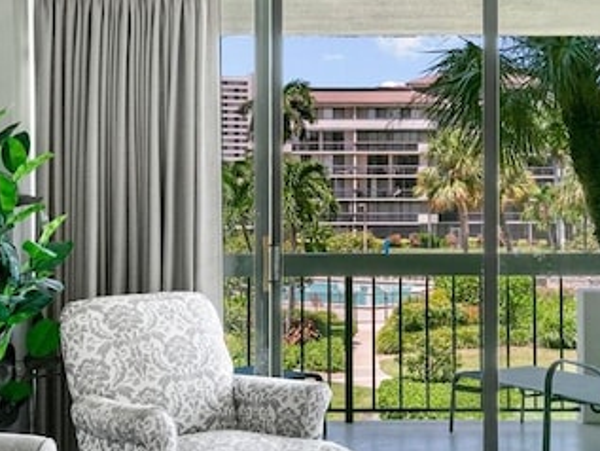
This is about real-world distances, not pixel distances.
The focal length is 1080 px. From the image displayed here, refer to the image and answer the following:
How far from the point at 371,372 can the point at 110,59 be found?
195 centimetres

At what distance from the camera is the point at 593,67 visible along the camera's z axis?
4.75 meters

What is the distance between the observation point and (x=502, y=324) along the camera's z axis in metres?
4.83

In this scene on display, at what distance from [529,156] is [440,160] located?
0.42m

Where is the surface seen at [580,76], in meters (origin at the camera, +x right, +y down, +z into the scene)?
(1.25, -0.67, 4.76)

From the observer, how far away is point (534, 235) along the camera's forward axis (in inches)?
189

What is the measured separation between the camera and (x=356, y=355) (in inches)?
211

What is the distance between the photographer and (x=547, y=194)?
4794mm

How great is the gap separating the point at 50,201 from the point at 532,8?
90.5 inches

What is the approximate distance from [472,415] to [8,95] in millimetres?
2502

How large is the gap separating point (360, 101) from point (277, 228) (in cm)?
71

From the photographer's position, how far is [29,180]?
4.82 meters

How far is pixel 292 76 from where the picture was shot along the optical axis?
16.4 feet

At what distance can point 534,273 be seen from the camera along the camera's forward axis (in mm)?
4790

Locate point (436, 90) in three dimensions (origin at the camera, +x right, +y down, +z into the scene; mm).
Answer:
(629, -626, 4964)

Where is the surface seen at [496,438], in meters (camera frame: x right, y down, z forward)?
(0.88, 0.96, 4.83)

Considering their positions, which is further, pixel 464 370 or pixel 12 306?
pixel 464 370

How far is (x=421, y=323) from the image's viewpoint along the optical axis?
518 centimetres

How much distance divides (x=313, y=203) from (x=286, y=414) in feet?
4.21
